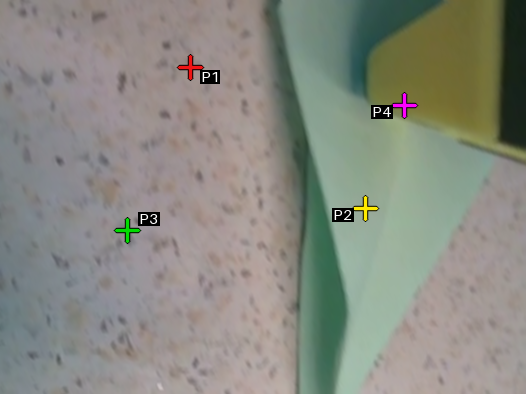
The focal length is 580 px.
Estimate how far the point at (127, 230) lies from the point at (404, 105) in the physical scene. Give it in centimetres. 7.5 cm
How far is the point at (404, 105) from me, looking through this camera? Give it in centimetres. 15.0 cm
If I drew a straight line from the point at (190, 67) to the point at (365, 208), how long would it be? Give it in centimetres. 7.3 cm
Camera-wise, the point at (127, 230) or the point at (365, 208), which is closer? the point at (127, 230)
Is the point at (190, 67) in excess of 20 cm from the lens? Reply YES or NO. NO
